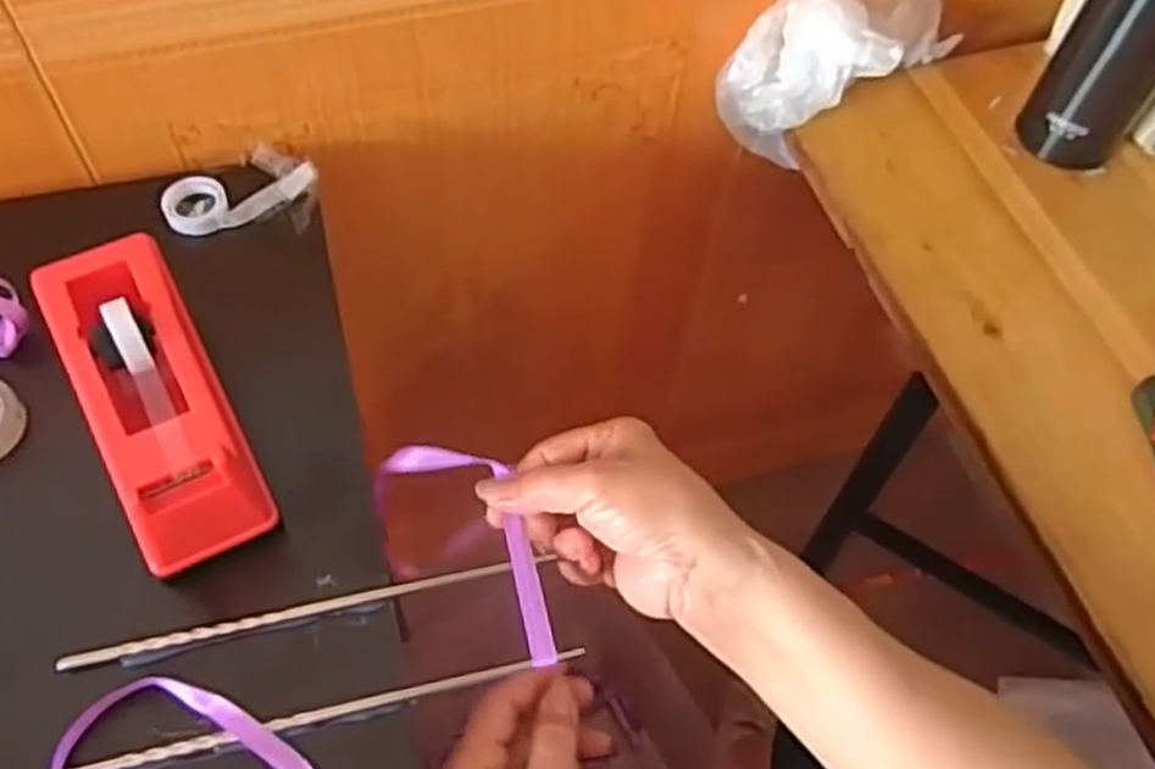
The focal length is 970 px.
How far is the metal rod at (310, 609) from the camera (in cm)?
44.8
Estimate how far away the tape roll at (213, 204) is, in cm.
56.9
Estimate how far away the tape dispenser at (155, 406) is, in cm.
45.7
